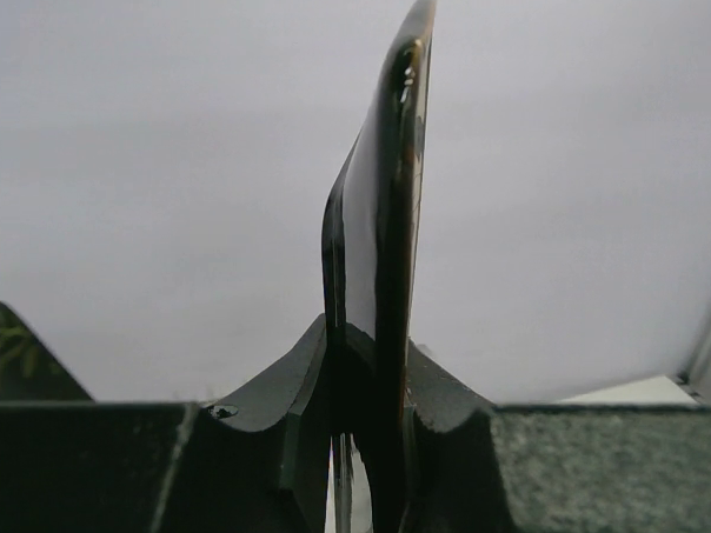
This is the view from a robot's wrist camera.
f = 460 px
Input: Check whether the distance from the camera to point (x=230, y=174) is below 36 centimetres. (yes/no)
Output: no
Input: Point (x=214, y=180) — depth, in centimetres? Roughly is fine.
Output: around 53 centimetres
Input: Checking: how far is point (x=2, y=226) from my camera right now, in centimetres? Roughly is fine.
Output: around 50 centimetres
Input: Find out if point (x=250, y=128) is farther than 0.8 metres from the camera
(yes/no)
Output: no
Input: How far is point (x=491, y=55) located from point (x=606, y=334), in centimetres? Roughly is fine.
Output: around 56 centimetres
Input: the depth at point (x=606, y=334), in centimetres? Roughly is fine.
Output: around 82 centimetres
